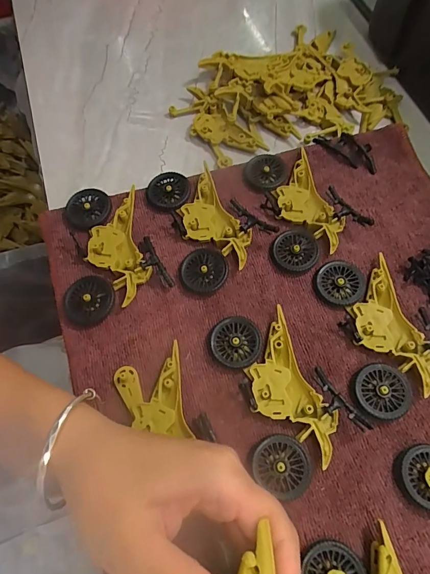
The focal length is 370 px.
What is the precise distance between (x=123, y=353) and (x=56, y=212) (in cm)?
13.7

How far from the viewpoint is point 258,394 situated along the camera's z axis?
9.89 inches

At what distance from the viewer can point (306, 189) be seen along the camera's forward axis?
12.50 inches

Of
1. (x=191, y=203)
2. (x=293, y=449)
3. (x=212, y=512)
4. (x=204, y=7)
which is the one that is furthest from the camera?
(x=204, y=7)

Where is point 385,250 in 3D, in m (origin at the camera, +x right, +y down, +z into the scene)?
(0.140, -0.030, 0.304)

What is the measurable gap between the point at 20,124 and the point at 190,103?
1.309 ft

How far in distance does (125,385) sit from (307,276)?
6.26 inches

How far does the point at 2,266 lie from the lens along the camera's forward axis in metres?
0.408

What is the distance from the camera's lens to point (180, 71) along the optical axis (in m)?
0.393

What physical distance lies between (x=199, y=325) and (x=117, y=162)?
0.177m

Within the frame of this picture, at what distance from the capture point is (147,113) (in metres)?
0.368

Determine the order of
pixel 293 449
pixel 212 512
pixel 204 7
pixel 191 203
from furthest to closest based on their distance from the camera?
1. pixel 204 7
2. pixel 191 203
3. pixel 293 449
4. pixel 212 512

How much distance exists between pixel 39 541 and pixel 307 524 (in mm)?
195

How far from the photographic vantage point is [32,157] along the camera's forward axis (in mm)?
636

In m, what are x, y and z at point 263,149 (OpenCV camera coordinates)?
(0.044, -0.125, 0.336)

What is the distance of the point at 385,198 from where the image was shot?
0.322 m

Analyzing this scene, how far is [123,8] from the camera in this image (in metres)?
0.422

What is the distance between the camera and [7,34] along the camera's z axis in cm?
53.7

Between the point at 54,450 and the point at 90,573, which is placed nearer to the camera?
the point at 54,450

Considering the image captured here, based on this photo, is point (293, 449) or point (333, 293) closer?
point (293, 449)

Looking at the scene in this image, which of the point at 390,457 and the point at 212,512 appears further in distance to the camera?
the point at 390,457

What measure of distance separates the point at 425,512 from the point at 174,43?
0.487m

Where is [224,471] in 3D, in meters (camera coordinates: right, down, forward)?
(0.004, 0.079, 0.159)
